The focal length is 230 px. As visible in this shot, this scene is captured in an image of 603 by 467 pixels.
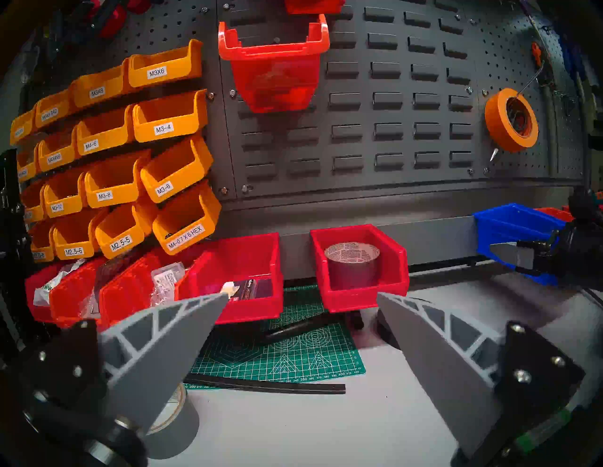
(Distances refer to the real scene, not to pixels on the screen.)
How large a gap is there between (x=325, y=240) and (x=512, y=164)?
42.8 cm

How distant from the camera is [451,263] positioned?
53.5 centimetres

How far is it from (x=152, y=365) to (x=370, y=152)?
399mm

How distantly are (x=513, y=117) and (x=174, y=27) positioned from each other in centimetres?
62.1

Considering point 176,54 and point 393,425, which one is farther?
point 176,54

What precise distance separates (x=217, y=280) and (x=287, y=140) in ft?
0.809

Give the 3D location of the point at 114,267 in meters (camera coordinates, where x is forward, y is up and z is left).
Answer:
(0.263, -0.043, 0.240)

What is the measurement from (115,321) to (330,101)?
0.429 meters

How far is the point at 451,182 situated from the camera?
0.407m

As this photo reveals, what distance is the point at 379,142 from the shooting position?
14.76 inches

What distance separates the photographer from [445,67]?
13.52 inches

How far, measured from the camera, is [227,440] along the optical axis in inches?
8.22

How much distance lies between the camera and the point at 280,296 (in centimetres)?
27.3

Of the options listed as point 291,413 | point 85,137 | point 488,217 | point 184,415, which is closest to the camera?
point 184,415

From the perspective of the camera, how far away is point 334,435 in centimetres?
21.0

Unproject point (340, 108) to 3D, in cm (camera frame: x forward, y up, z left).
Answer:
(35.6, 20.4, -6.3)

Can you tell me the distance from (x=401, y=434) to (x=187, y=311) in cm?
25.7

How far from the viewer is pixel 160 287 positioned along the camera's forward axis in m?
0.308

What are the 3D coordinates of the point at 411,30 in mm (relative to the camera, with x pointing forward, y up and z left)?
(323, 352, -190)

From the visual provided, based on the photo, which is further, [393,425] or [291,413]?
[291,413]

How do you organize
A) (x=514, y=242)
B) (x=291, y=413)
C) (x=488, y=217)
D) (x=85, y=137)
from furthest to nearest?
(x=488, y=217)
(x=514, y=242)
(x=85, y=137)
(x=291, y=413)

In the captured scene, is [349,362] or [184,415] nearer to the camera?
[184,415]

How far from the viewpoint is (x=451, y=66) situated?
1.125ft
